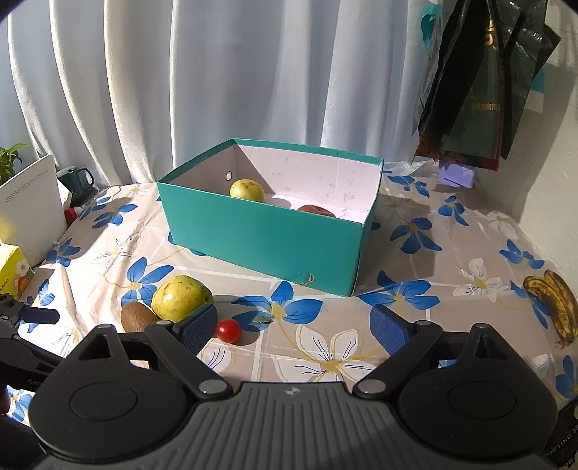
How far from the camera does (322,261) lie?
0.300 metres

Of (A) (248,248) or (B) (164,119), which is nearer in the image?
(A) (248,248)

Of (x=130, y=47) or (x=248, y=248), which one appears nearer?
(x=248, y=248)

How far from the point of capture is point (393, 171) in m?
0.625

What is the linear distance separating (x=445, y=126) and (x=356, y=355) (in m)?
0.391

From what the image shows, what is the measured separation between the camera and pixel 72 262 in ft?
1.193

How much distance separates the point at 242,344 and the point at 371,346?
139mm

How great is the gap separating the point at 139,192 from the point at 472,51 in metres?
0.721

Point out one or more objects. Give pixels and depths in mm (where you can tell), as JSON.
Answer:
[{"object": "small yellow-green fruit", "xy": [246, 190], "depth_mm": 436}, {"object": "teal box", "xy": [267, 231], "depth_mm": 305}, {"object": "red fruit", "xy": [315, 210]}]

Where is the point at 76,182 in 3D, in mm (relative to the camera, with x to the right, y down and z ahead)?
(-558, -158, 516)

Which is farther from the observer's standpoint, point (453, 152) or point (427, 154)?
point (427, 154)

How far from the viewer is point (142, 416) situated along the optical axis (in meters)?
0.041

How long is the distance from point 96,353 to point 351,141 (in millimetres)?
629

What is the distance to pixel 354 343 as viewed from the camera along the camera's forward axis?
0.271 metres

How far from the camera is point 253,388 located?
5.5cm

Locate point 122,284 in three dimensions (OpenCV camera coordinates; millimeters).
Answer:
(-246, 59, 332)

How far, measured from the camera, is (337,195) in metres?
0.475

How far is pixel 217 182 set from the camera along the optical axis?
484mm
